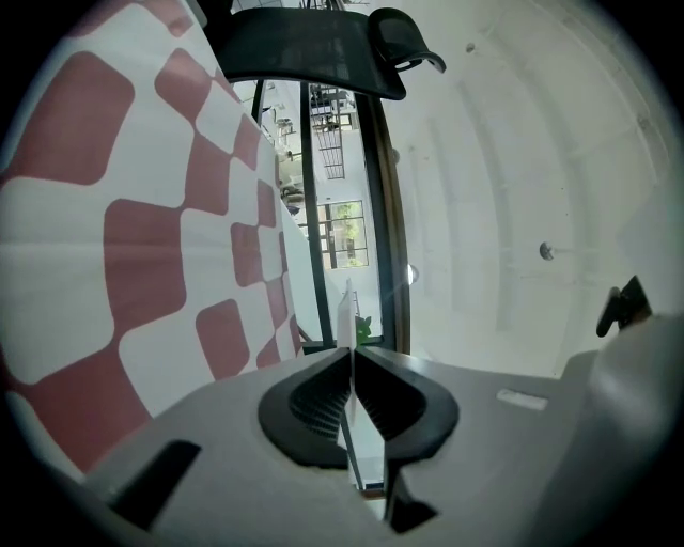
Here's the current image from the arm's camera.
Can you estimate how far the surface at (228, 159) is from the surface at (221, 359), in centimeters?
My estimate is 25.2 cm.
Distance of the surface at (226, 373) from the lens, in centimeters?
14.3 cm.
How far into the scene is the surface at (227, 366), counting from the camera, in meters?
I'd say 0.147 m.
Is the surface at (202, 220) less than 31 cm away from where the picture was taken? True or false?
true
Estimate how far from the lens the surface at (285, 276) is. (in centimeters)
36.0 cm or so.
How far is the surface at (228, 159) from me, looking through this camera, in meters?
Approximately 0.165 m.
